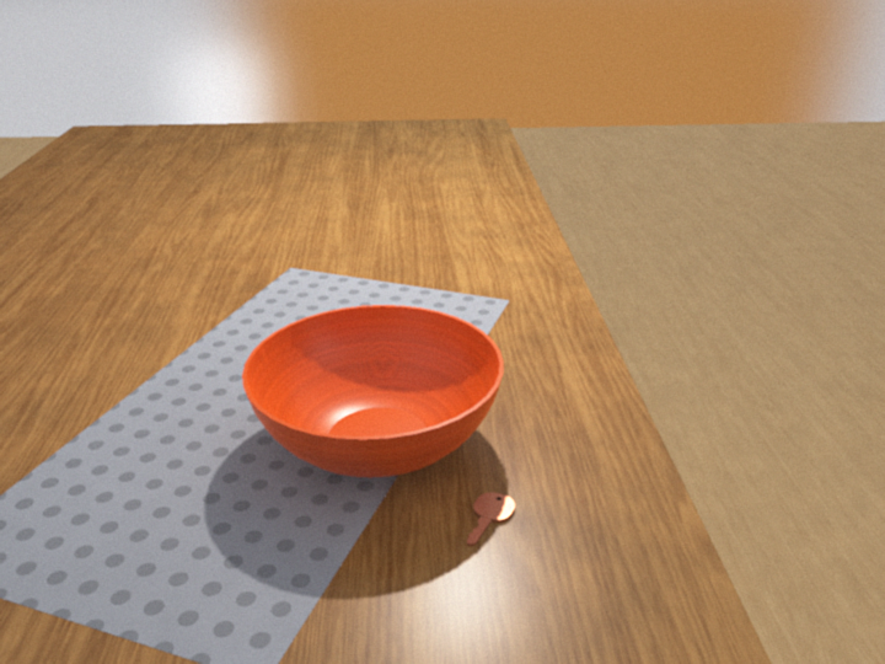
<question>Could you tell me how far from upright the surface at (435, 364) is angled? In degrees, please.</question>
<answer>35</answer>
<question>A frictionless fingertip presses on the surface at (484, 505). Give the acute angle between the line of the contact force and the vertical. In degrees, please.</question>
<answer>0</answer>
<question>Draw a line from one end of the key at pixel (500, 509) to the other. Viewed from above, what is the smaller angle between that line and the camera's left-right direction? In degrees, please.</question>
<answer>63</answer>
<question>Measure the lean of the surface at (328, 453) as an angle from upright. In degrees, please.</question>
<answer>19</answer>
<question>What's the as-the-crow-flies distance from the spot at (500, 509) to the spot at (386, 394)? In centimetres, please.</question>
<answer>16.9</answer>
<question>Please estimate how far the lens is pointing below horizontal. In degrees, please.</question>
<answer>28</answer>
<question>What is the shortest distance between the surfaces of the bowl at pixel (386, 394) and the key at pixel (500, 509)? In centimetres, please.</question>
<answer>3.8</answer>
